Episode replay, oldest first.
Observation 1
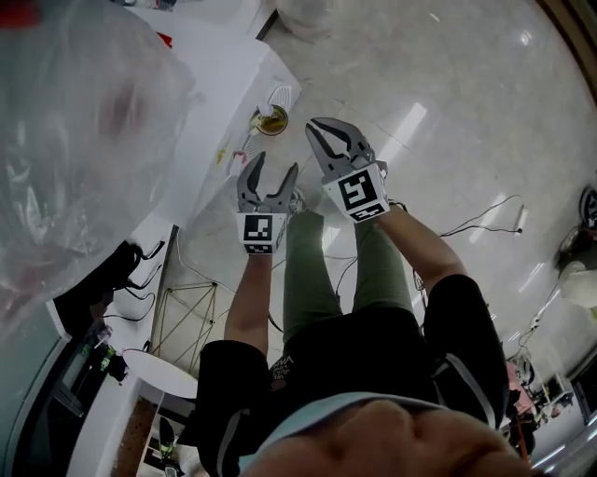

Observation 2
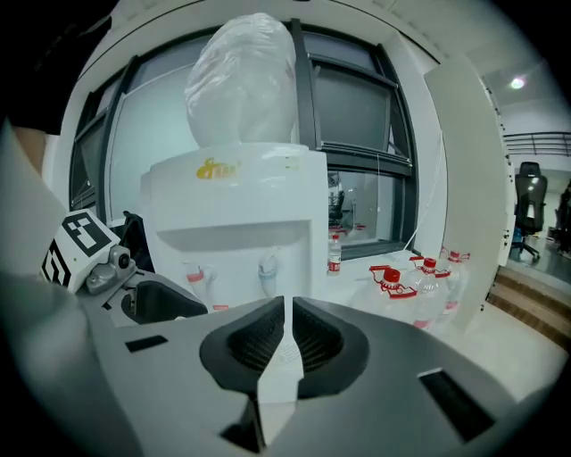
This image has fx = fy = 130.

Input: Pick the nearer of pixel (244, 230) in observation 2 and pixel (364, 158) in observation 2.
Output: pixel (244, 230) in observation 2
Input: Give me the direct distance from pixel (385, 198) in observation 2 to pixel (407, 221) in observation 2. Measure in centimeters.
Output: 31.3 cm
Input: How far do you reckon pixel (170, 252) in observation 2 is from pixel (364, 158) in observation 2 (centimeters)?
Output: 107.7 cm
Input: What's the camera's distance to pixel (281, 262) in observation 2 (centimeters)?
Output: 23.5 cm
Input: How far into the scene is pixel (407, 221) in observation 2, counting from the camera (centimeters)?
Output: 99.3 cm
